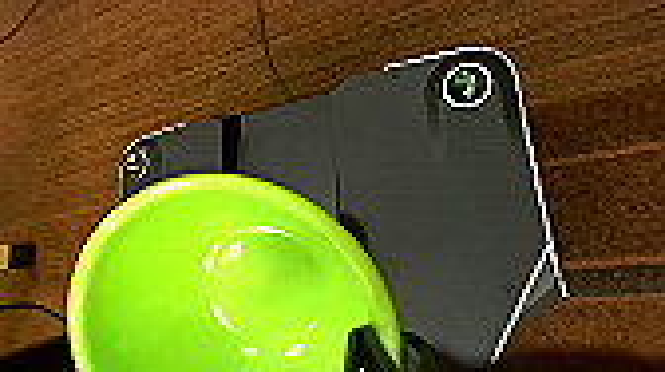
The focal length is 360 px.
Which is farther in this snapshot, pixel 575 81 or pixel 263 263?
pixel 575 81

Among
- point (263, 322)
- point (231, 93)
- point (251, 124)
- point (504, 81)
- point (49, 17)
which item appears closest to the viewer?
point (263, 322)

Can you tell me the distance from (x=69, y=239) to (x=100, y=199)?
159 mm

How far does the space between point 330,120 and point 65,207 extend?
0.922 m

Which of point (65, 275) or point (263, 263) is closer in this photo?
point (263, 263)

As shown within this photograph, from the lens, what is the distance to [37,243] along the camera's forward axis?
3.447 ft

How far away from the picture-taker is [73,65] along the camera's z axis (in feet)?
3.305

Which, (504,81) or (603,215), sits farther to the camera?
(603,215)

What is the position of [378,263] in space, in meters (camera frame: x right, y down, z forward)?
(0.056, 0.093, 0.429)

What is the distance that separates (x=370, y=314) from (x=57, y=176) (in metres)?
1.202

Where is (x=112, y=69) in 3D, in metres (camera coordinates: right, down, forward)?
(-0.585, -0.313, 0.956)

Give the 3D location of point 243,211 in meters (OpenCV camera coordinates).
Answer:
(-0.040, 0.012, 0.163)

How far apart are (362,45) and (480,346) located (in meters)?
0.531

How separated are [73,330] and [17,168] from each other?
4.413 ft

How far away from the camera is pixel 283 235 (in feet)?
0.545

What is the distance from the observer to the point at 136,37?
0.917 metres

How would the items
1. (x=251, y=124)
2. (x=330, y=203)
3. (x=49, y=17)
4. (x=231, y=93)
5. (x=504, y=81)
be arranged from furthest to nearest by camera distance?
1. (x=49, y=17)
2. (x=231, y=93)
3. (x=251, y=124)
4. (x=330, y=203)
5. (x=504, y=81)

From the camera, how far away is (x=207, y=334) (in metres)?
0.153

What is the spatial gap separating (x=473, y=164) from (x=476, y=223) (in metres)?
0.068

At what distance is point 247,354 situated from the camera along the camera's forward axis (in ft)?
0.503

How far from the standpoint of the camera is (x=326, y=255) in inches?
6.08

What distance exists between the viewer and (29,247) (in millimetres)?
1062

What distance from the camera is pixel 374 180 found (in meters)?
0.449
